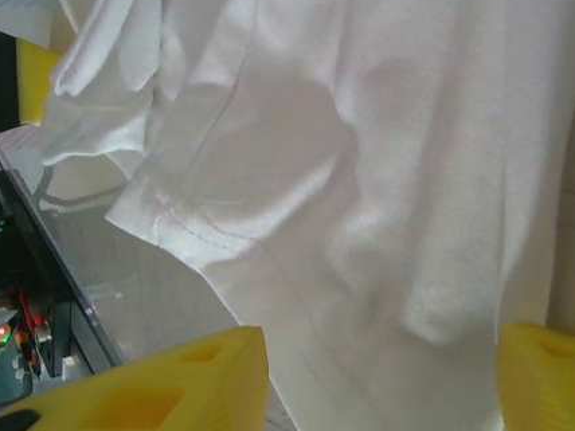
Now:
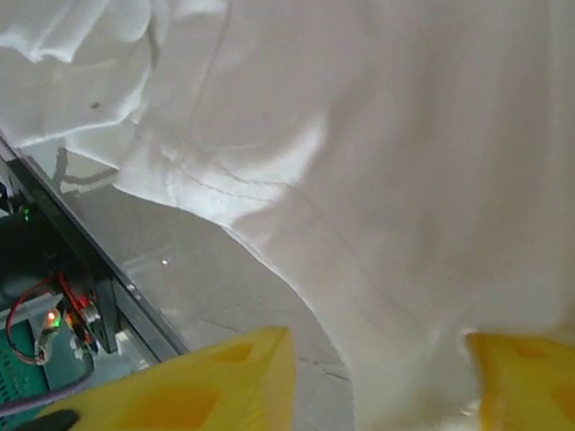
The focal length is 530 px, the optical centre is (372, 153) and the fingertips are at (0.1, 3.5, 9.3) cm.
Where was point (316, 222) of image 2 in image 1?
[277, 278]
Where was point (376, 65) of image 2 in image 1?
[351, 152]
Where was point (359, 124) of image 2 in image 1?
[327, 198]
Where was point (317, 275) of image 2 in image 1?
[272, 326]
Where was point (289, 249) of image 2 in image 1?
[250, 298]
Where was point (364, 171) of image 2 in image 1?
[322, 239]
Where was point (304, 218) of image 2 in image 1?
[267, 272]
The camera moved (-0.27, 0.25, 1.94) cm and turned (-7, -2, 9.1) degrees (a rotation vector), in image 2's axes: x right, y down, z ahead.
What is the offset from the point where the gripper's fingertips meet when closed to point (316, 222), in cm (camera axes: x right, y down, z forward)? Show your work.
Match in image 1: (277, 278)
Lens distortion: small
Corrected for the turn = (277, 278) rotated by (7, 2, -9.1) degrees = (313, 223)
Shift in x = 313 - 316 = -3 px, too small to triangulate
Depth ≈ 12.7 cm
Right of the camera = (x - centre x) · depth / focal length = (316 - 372) · 12.7 / 530 = -1.3 cm
Down from the camera = (y - centre y) · depth / focal length = (222 - 153) · 12.7 / 530 = 1.7 cm
From the fingertips = (right, down, depth) - fingertips = (-1.3, 1.7, 12.7) - (0.1, 3.5, 9.3) = (-1.4, -1.8, 3.4) cm
If I closed now, would that point be between the fingertips? no
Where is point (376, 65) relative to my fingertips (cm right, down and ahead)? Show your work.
Match in image 1: (351, 152)
Lens distortion: small
Corrected for the turn = (351, 152) rotated by (7, 2, -9.1) degrees = (364, 89)
Shift in y = 89 - 65 = 24 px
Pixels from centre = 89 - 153 = -64 px
Depth = (focal length · move down - pixels from centre · move ahead) / shift = (530 · 0.25 - (-64) · 1.94) / 24 = (132.5 - (-124.16)) / 24 = 256.66 / 24 = 10.7 cm
Right of the camera = (x - centre x) · depth / focal length = (376 - 372) · 10.7 / 530 = 0.1 cm
Down from the camera = (y - centre y) · depth / focal length = (65 - 153) · 10.7 / 530 = -1.8 cm
From the fingertips = (right, down, depth) - fingertips = (0.1, -1.8, 10.7) - (0.1, 3.5, 9.3) = (0.0, -5.3, 1.4) cm
If I closed now, would that point be between the fingertips? no
